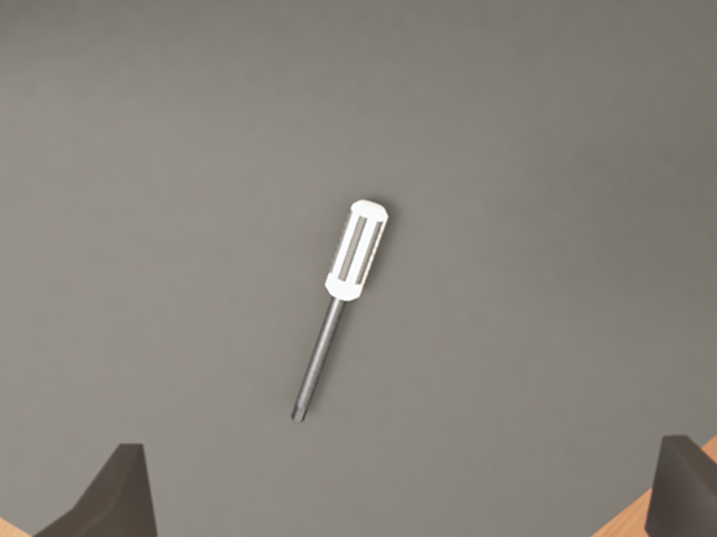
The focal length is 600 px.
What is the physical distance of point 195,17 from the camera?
271 mm

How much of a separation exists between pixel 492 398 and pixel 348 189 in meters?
0.146

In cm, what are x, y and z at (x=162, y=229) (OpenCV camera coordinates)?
(-10.0, -2.0, 30.1)

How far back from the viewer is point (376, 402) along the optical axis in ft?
1.118

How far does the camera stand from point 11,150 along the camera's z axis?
28.4cm

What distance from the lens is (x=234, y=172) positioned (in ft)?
0.967

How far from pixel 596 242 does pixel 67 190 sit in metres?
0.271

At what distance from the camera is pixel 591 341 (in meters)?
0.336

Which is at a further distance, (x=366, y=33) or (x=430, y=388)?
(x=430, y=388)

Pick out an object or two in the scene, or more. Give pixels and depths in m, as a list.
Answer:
- screwdriver [342, 286]: 0.298 m

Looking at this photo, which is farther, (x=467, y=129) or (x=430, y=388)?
(x=430, y=388)

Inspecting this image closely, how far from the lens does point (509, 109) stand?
0.294m

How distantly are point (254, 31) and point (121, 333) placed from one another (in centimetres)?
17.0

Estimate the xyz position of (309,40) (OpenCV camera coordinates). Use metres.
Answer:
(-0.023, -0.106, 0.278)

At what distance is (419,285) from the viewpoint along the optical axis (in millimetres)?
320

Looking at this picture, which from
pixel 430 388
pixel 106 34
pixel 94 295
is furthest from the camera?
pixel 430 388

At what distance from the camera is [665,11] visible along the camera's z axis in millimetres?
284

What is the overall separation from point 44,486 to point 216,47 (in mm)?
268
